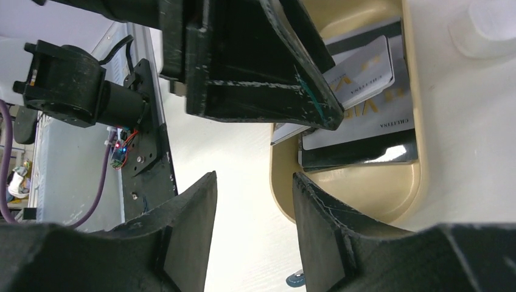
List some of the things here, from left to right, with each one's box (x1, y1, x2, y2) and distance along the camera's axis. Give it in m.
- beige plastic tray: [270, 0, 425, 223]; 0.188 m
- white plastic container: [448, 0, 516, 58]; 0.149 m

